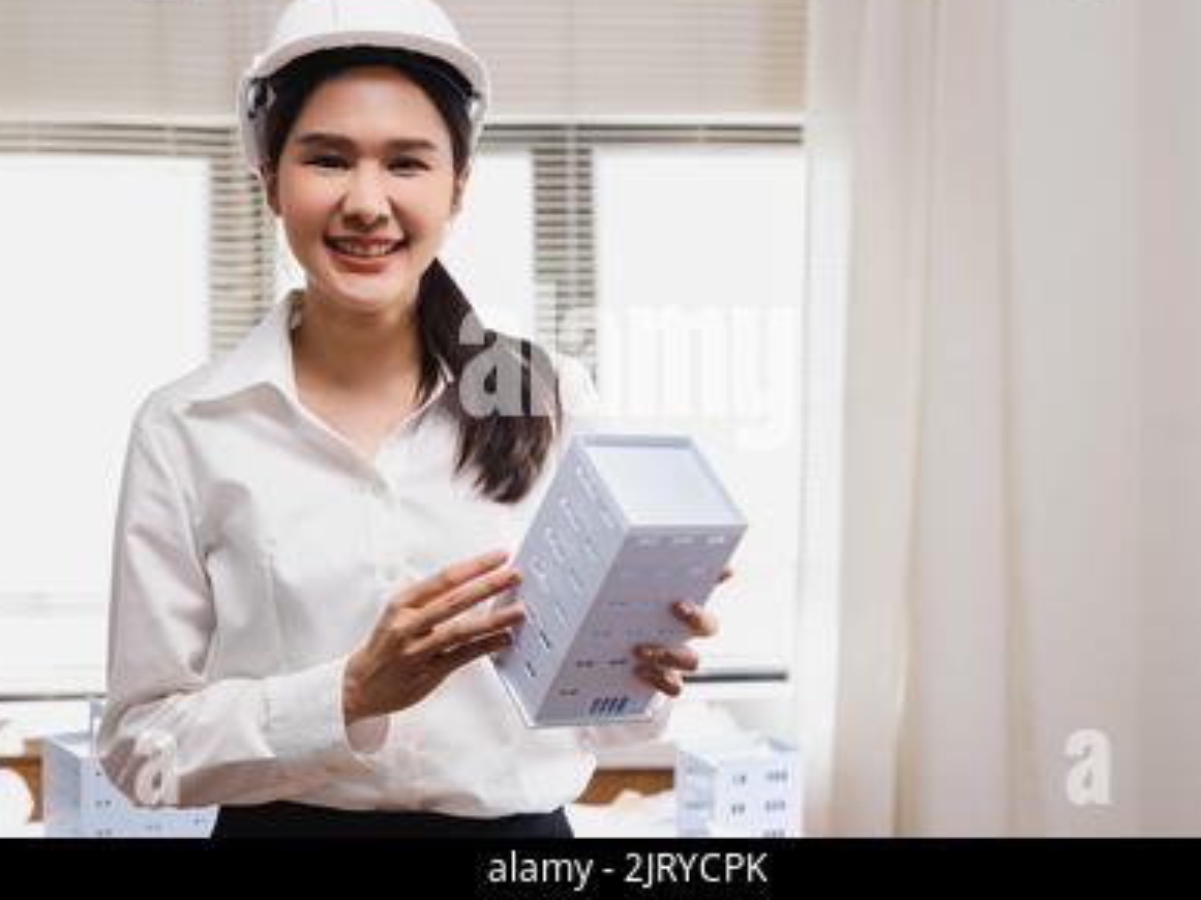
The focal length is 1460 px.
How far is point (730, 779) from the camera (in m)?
2.141
